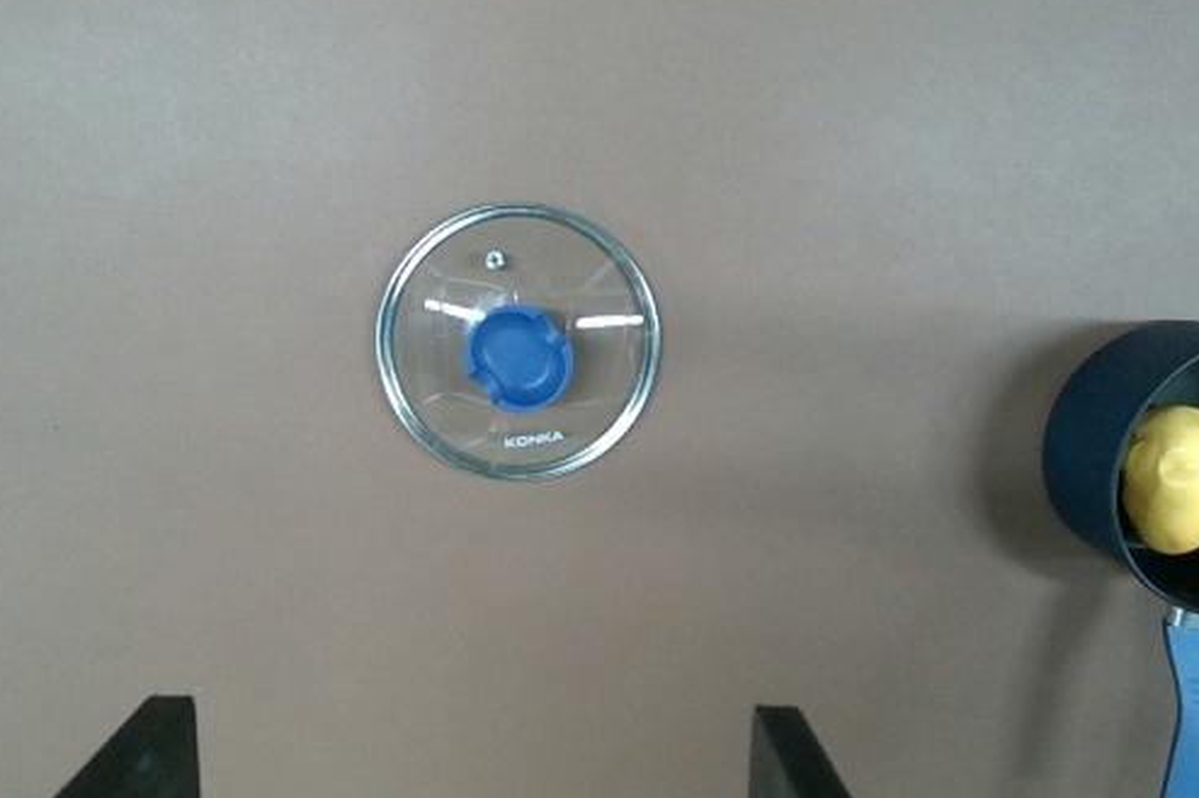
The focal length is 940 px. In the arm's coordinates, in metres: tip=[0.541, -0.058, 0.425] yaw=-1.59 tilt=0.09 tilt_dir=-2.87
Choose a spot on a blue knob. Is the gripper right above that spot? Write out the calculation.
Blue knob: pixel (518, 355)
Going straight down, the gripper lands at: (499, 403)
Offset right in the image ≈ 0.010 m
Offset up in the image ≈ 0.027 m
Image right, in the arm's axes = (cos(yaw), sin(yaw)) = (cos(-1.59), sin(-1.59)) = (-0.019, -1.000)
Image up, in the arm's axes = (-sin(yaw), cos(yaw)) = (1.000, -0.019)
Move = offset right · image right + offset up · image up = 0.010 · (-0.019, -1.000) + 0.027 · (1.000, -0.019) = (0.027, -0.011) m
Target = tip + move = (0.541, -0.058) + (0.027, -0.011) = (0.568, -0.069) m
Length of the move = √(0.027² + (-0.011)²) = 0.029 m
Lined up (within 0.02 m)? 0.029 ≥ 0.02, so no
